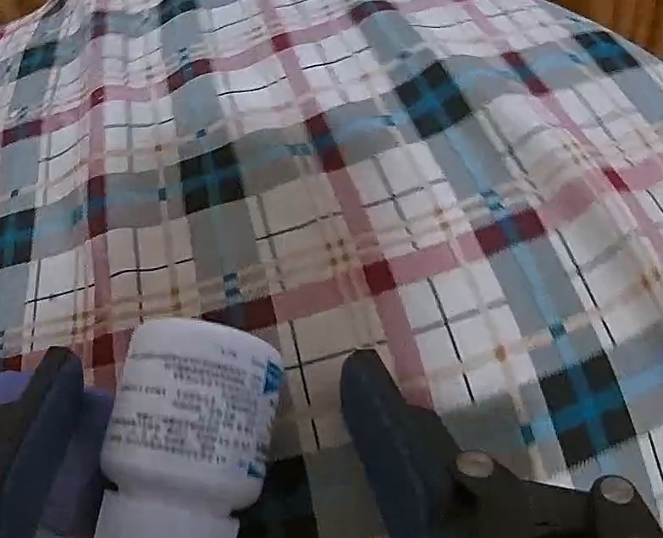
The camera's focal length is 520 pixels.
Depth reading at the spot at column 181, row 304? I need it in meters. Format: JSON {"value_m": 0.146}
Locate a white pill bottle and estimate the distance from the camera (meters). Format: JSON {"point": [187, 454], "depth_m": 0.092}
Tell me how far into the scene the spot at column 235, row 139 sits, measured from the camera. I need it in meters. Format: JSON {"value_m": 0.174}
